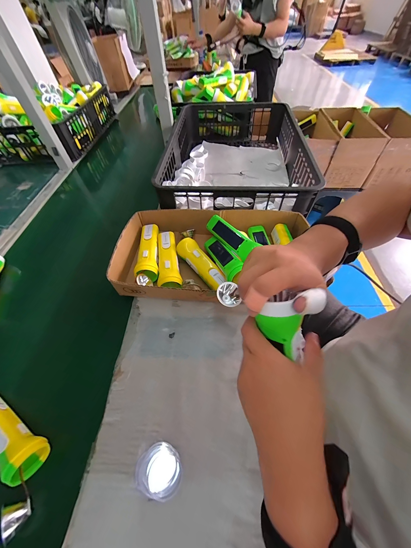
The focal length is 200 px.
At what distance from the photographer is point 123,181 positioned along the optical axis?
4.809 feet

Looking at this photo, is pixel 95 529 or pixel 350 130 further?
pixel 350 130

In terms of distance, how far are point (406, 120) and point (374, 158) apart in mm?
369

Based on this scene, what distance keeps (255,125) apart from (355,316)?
80.3 cm

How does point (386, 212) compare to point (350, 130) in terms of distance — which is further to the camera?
point (350, 130)

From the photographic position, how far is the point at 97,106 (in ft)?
3.15

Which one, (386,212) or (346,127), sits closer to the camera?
(386,212)

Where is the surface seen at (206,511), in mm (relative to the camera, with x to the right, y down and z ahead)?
(1, 301, 255)

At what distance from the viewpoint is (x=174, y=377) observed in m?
0.35

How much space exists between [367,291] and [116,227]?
148.5 cm

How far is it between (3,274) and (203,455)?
610 millimetres

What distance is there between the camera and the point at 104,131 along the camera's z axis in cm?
102.3

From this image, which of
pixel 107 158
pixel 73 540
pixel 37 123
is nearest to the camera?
pixel 73 540

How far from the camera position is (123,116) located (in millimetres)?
1378

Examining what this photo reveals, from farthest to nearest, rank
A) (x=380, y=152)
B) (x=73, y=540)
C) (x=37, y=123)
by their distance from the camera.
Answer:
(x=380, y=152) > (x=37, y=123) > (x=73, y=540)

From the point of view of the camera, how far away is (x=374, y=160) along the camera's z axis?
918 mm

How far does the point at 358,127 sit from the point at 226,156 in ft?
2.72

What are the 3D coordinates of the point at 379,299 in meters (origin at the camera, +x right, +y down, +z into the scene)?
(1.017, 0.146, 1.177)

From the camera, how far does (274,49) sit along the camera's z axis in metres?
1.32

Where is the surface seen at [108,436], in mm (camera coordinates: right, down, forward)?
(-147, 247, 307)

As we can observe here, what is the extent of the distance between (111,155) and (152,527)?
4.348 feet

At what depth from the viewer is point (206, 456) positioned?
287mm

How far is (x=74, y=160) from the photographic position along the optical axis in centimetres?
81.5
